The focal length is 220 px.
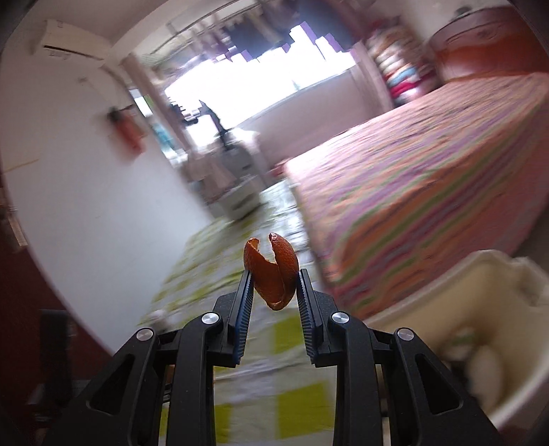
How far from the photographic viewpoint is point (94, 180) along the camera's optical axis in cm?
79.4

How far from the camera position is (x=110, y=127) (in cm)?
102.0

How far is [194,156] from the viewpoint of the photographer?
5.840 feet

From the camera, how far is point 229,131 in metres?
1.971

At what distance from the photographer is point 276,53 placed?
2.202 meters

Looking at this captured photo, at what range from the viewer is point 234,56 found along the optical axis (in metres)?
1.942

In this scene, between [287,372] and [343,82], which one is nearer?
[287,372]

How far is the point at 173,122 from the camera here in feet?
5.549

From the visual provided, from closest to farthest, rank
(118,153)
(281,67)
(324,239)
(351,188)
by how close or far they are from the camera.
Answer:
(324,239) → (351,188) → (118,153) → (281,67)

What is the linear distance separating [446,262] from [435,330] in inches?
9.09

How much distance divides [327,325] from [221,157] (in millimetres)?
2191

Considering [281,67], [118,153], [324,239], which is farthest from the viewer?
[281,67]

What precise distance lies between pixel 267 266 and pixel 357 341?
6.5 centimetres

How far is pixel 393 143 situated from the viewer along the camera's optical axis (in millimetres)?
613

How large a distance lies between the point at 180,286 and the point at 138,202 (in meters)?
0.755

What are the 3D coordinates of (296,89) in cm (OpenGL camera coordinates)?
(29.2, 173.7, -243.7)

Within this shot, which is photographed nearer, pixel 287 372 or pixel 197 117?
pixel 287 372

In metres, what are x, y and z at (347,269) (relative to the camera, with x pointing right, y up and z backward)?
(0.120, -0.077, -0.337)

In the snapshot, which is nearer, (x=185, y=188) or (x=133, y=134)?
(x=133, y=134)

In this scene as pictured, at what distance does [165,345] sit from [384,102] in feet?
9.885

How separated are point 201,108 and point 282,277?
2.152 m

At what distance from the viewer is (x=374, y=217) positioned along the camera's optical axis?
348mm

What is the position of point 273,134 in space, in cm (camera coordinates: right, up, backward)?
(-0.6, 113.9, -263.6)
